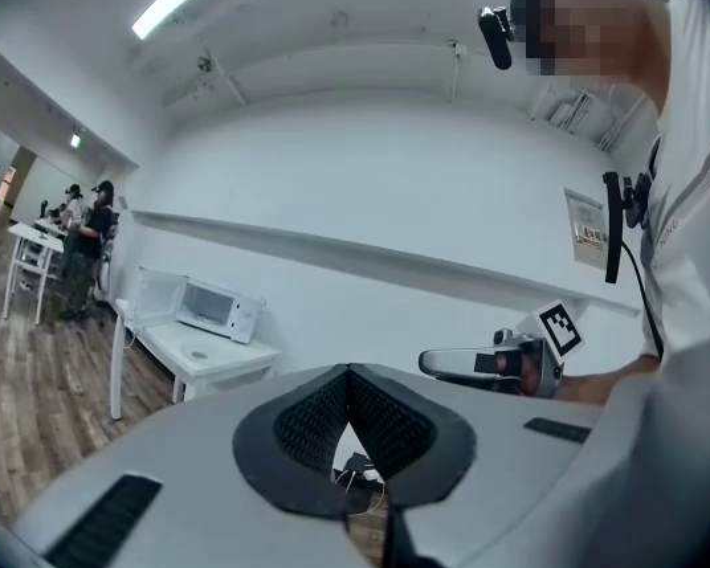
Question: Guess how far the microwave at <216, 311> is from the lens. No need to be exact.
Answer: 113 centimeters

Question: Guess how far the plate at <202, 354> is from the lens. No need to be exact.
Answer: 65 centimeters

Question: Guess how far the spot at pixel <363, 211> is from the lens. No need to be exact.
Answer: 116 centimeters

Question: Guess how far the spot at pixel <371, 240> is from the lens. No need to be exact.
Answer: 112 centimeters

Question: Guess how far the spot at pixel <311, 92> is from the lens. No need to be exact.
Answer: 152 centimeters

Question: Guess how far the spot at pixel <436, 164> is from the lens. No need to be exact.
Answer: 116 centimeters

